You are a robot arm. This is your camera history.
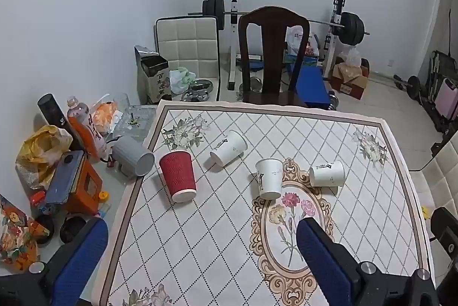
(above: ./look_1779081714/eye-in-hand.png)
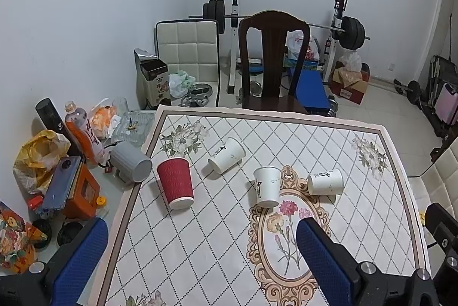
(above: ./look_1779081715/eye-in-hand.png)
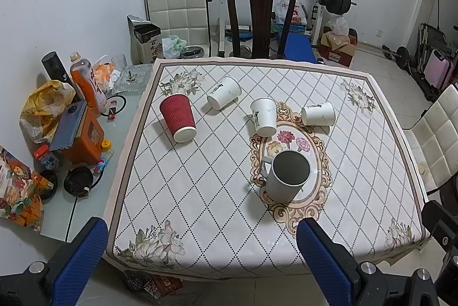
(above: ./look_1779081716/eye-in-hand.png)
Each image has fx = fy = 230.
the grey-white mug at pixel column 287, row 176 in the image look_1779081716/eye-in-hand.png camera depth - 45.9 centimeters.
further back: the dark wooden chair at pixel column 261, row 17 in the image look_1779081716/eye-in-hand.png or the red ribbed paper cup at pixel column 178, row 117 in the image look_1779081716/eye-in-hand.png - The dark wooden chair.
